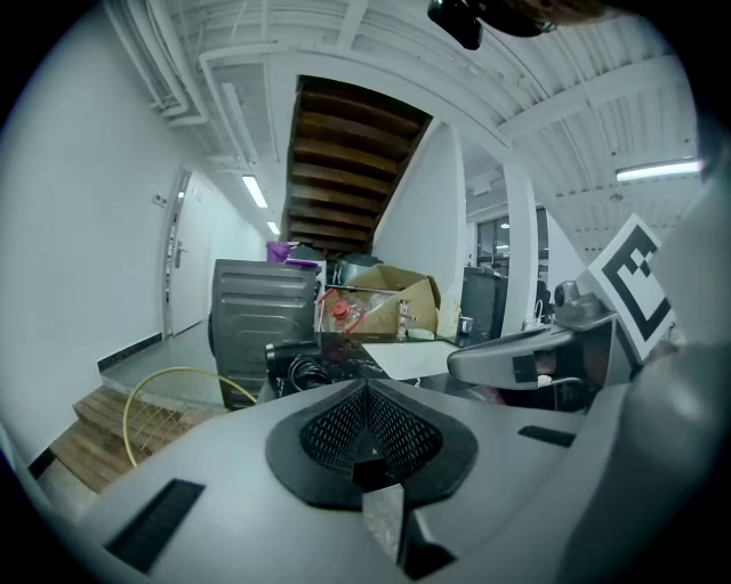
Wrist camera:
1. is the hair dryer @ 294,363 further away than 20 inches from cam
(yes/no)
no
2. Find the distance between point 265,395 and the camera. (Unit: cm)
~26.2 centimeters
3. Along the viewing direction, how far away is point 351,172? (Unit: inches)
~71.3 inches
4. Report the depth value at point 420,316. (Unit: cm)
~85.2 centimeters
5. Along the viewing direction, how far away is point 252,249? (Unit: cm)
~426.2 centimeters
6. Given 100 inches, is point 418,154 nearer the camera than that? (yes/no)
yes
